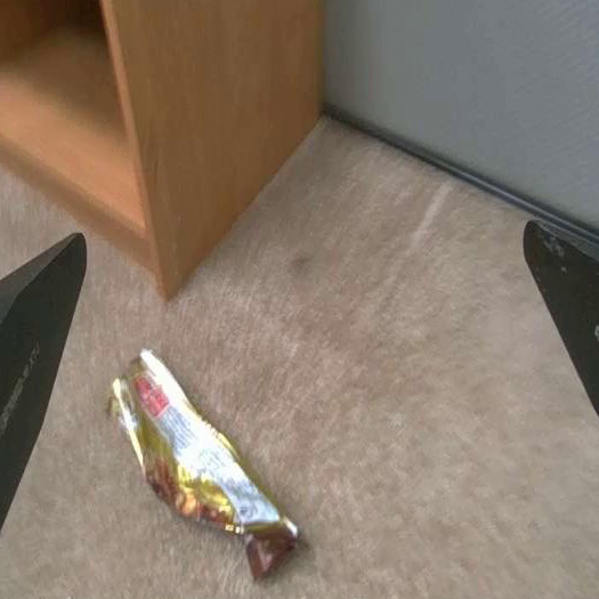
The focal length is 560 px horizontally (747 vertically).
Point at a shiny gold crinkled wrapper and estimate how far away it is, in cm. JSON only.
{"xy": [202, 462], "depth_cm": 49.1}
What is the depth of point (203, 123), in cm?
59.7
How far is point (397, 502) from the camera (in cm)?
47.2
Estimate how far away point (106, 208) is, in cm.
62.5
